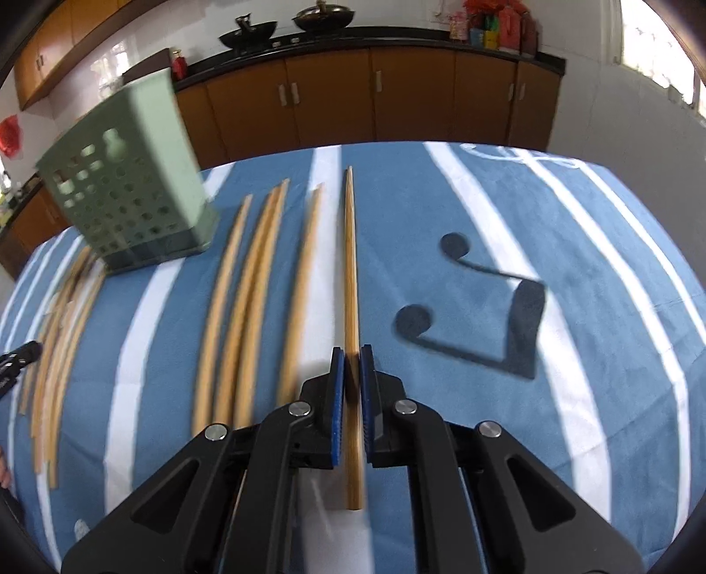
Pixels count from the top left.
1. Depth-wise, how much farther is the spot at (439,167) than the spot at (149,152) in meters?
0.133 m.
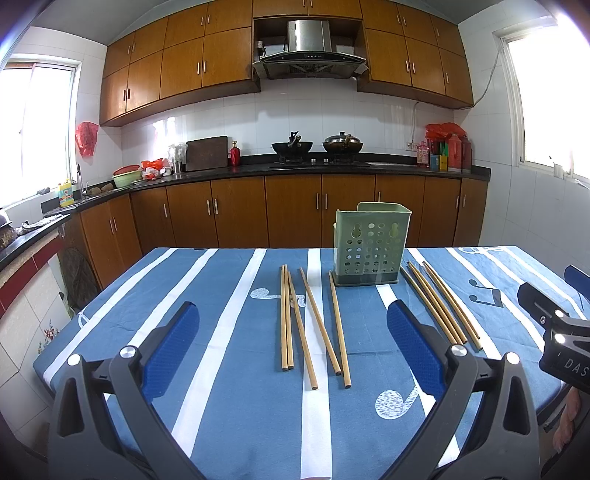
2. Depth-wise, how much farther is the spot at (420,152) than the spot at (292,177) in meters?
0.346 m.
